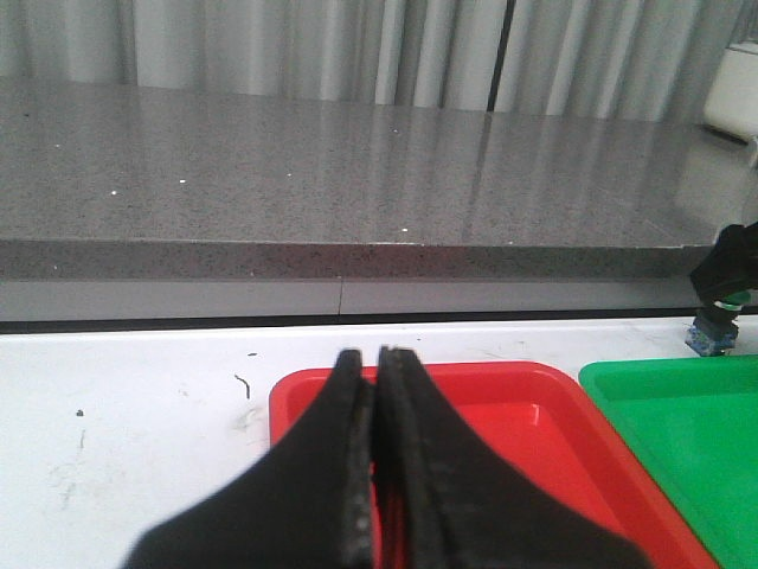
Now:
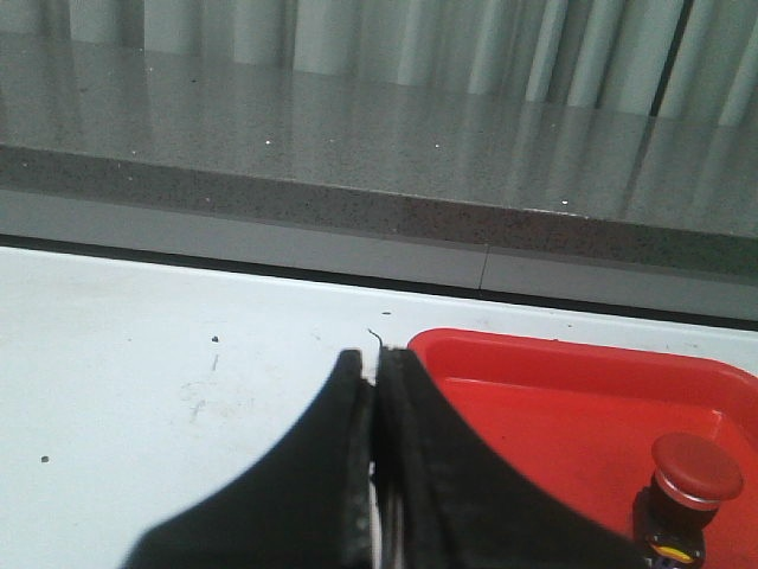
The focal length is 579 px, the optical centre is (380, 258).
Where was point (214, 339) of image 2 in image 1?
[79, 413]
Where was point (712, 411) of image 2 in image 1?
[532, 405]
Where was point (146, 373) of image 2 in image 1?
[11, 464]
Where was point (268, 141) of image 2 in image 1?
[114, 191]
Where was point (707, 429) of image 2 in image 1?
[528, 423]
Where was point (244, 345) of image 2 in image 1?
[111, 415]
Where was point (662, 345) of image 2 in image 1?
[496, 346]
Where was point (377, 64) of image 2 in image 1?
[226, 76]
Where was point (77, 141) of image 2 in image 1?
out of view
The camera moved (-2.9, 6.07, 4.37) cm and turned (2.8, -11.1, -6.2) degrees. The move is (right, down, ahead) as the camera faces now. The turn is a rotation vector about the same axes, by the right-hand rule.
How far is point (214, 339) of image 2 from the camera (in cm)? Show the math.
Same point in image 1: (79, 413)
Lens distortion: small
Corrected for the turn = (79, 413) rotated by (-2.8, 11.1, 6.2) degrees = (192, 405)
Shift in y = 405 − 339 = 66 px
Pixels from centre = 405 − 258 = 147 px
Depth = (focal length × move down − pixels from centre × move ahead) ÷ shift = (579 × 6.07 − 147 × 4.37) ÷ 66 = (3514.53 − 642.39) ÷ 66 = 2872.14 ÷ 66 = 43.5 cm
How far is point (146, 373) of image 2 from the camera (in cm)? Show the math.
Same point in image 1: (11, 464)
Lens distortion: small
Corrected for the turn = (11, 464) rotated by (-2.8, 11.1, 6.2) degrees = (129, 442)
Shift in y = 442 − 373 = 69 px
Pixels from centre = 442 − 258 = 184 px
Depth = (focal length × move down − pixels from centre × move ahead) ÷ shift = (579 × 6.07 − 184 × 4.37) ÷ 69 = (3514.53 − 804.08) ÷ 69 = 2710.45 ÷ 69 = 39.3 cm
